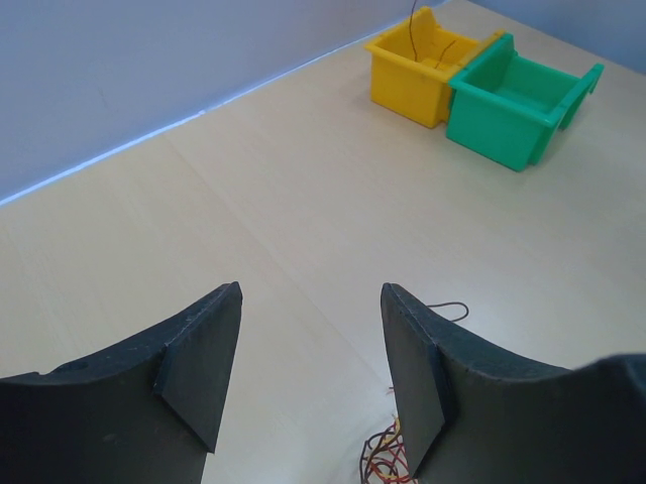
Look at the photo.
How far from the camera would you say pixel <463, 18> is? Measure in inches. 26.6 inches
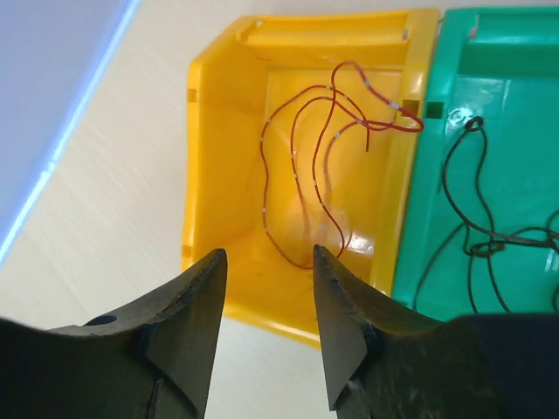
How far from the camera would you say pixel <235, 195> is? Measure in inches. 9.2 inches
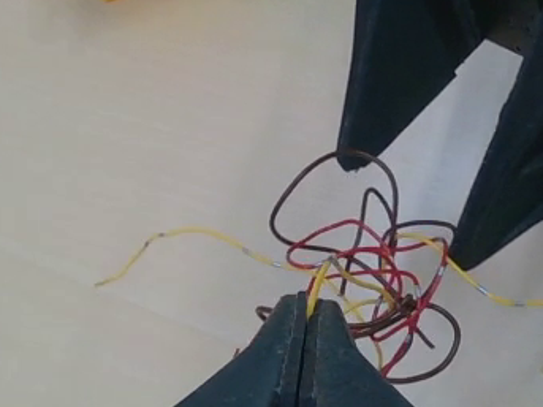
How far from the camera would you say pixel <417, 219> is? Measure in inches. 14.2 inches
